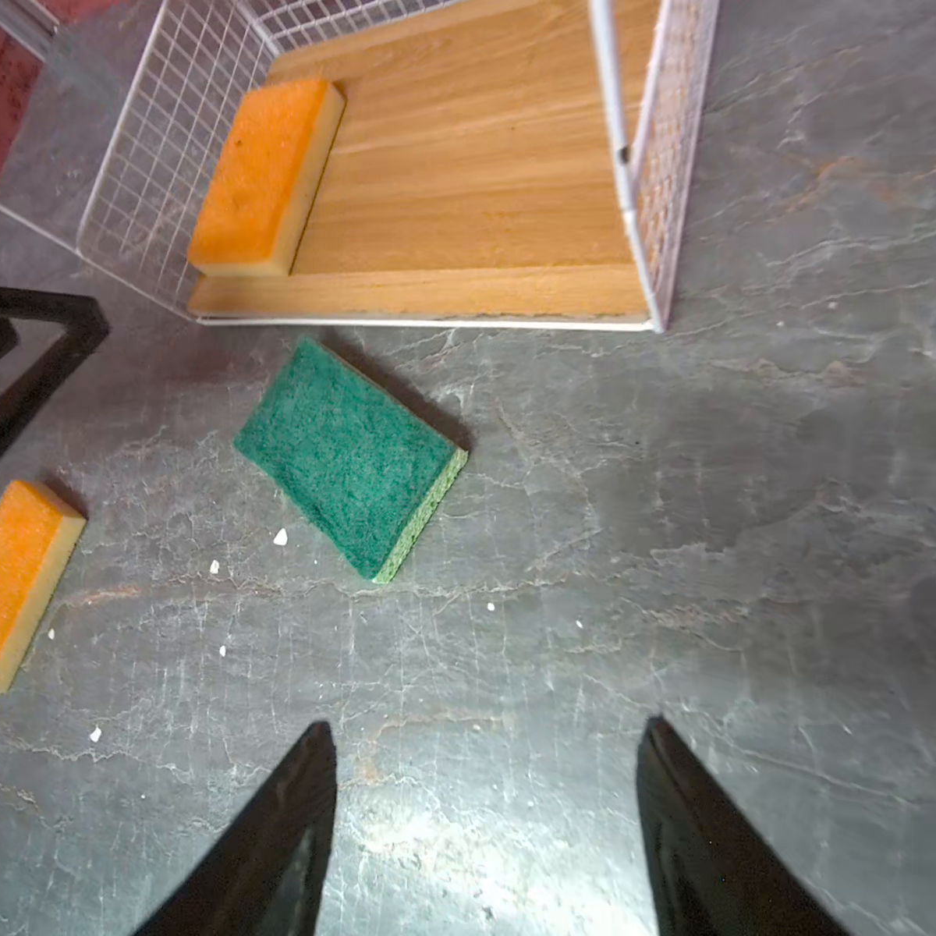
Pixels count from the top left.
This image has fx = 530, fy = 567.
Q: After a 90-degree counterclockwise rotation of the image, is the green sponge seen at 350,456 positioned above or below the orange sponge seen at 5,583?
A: above
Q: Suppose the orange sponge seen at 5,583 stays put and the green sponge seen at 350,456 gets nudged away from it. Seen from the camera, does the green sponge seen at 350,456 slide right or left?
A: right
